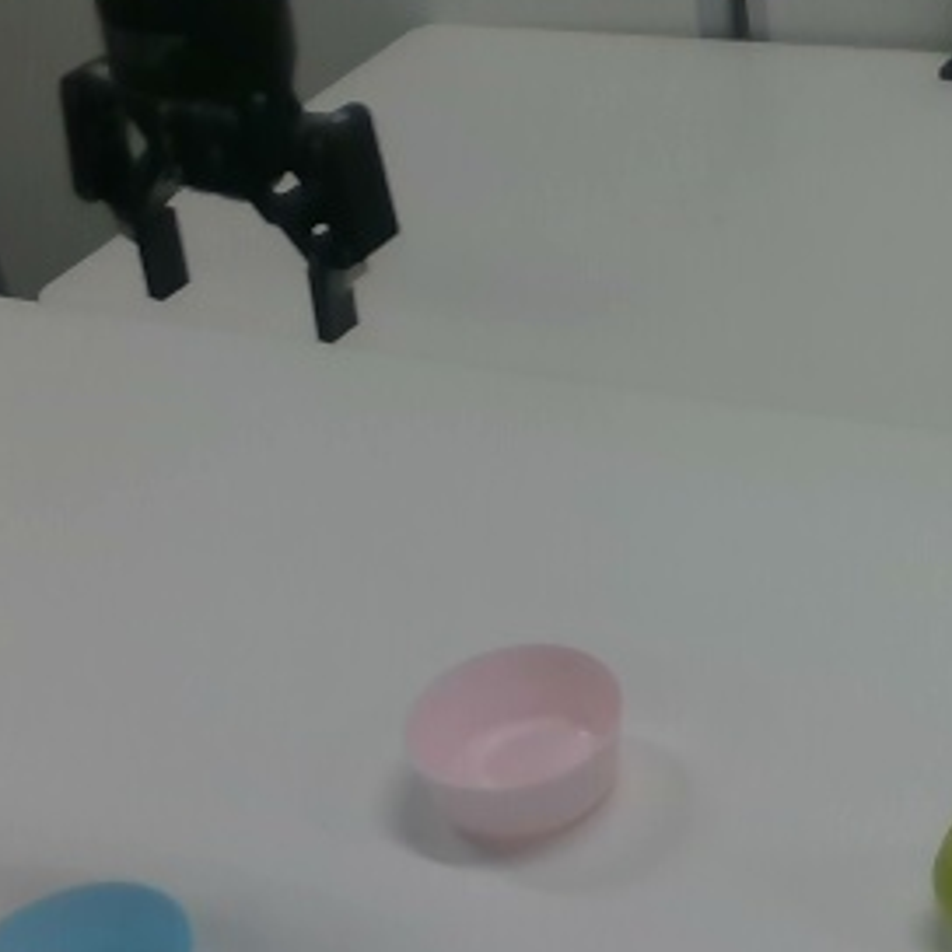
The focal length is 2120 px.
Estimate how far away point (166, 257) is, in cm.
93.9
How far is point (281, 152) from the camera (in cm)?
86.2
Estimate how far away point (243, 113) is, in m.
0.857
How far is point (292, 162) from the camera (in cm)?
89.1
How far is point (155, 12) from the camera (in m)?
0.815
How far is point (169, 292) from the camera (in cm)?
94.7
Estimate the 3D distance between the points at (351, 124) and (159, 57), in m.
0.078
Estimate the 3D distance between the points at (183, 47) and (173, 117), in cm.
5.8
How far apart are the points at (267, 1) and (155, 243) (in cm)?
14.3
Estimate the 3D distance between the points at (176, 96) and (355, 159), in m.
0.073
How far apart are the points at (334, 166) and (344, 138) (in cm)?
1.2
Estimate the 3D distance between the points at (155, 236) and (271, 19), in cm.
13.5
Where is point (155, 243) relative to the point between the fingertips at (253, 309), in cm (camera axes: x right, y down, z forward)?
-4.3, -2.9, -0.2
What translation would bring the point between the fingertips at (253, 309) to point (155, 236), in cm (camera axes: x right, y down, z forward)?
-4.2, -3.2, -0.3
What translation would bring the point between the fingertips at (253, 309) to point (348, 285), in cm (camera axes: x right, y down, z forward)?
4.7, -0.7, -3.7
